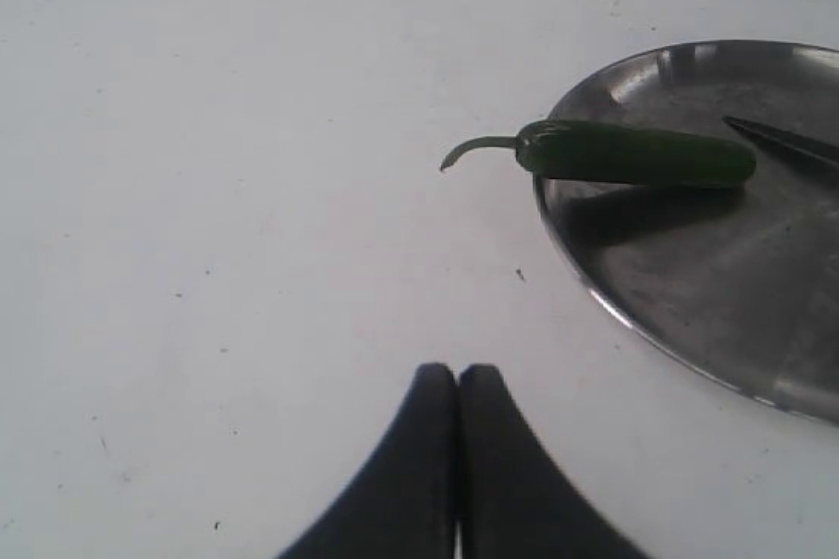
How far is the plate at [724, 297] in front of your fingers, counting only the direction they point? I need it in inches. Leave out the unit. 6.4
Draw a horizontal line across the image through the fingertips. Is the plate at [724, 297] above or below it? Above
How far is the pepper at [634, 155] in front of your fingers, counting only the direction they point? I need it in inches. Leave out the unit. 8.3
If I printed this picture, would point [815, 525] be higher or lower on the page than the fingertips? Lower
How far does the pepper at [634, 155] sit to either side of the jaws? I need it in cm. 7.8 to the right
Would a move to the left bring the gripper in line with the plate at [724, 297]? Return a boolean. False
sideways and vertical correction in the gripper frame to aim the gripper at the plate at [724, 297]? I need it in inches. 4.2 to the right; 2.4 down
